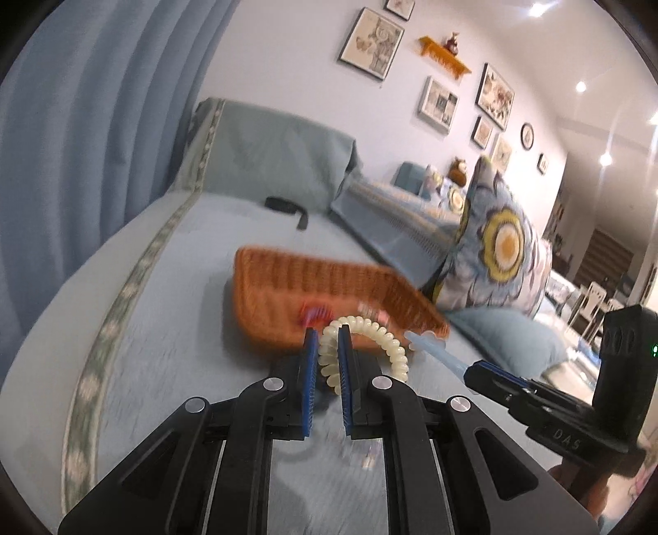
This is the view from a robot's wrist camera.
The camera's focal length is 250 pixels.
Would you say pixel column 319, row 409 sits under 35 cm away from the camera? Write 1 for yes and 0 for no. 1
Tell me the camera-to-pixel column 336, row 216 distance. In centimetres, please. 114.1
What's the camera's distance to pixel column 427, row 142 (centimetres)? 142.7
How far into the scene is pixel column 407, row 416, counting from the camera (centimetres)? 6.4
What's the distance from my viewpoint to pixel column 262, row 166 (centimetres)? 102.9
